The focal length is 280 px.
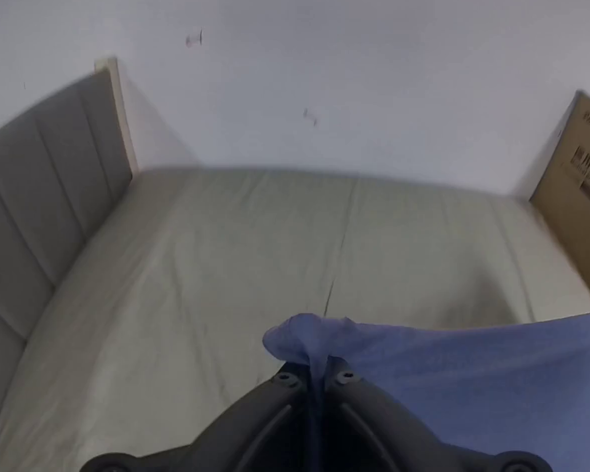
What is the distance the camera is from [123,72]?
0.67m

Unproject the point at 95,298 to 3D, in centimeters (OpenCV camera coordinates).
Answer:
(-41.2, 12.4, 48.9)

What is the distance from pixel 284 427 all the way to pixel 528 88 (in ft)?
3.46

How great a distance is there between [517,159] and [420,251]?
0.61 meters

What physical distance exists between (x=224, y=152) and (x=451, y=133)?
0.71 meters

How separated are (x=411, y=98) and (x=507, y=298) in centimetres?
59.0

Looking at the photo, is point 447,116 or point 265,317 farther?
point 447,116

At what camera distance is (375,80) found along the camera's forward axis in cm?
68.3

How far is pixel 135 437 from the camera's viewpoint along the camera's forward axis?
1.025ft

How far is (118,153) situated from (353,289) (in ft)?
2.51

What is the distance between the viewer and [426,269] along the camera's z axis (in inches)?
23.03

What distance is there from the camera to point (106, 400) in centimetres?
34.6

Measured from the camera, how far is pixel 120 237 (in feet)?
2.04

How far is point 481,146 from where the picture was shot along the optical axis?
77.5cm

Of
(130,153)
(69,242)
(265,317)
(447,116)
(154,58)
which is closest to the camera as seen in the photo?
(265,317)

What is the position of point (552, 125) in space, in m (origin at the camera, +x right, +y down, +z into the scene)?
(0.901, -0.404, 0.678)

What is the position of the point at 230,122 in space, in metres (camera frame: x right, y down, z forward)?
(-0.192, -0.335, 0.787)

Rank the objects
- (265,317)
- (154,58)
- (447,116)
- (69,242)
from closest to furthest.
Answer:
(265,317) → (69,242) → (154,58) → (447,116)

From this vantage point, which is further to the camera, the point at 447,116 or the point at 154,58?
the point at 447,116

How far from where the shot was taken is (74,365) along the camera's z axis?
37.8cm

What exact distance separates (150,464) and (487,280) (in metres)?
0.71

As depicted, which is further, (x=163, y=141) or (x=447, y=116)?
(x=163, y=141)

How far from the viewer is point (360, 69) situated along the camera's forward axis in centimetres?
66.7
